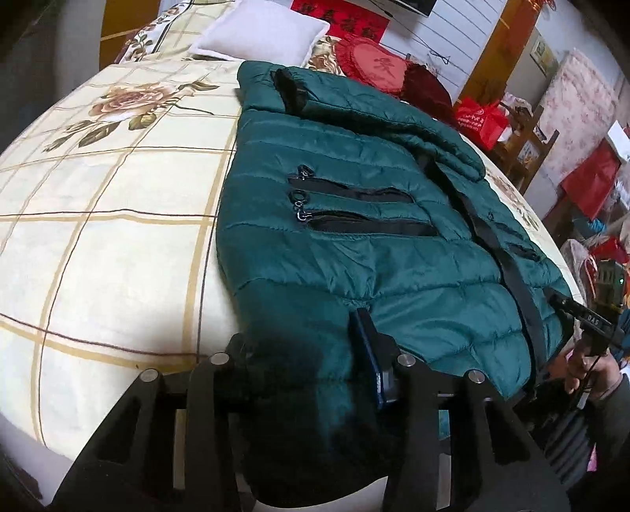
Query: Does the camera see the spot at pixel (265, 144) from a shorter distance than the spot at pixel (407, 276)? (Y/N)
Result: N.
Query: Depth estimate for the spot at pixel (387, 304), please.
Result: Its depth is about 12.5 centimeters.
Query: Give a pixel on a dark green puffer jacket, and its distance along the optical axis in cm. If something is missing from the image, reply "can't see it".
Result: (354, 244), 14.2 centimeters
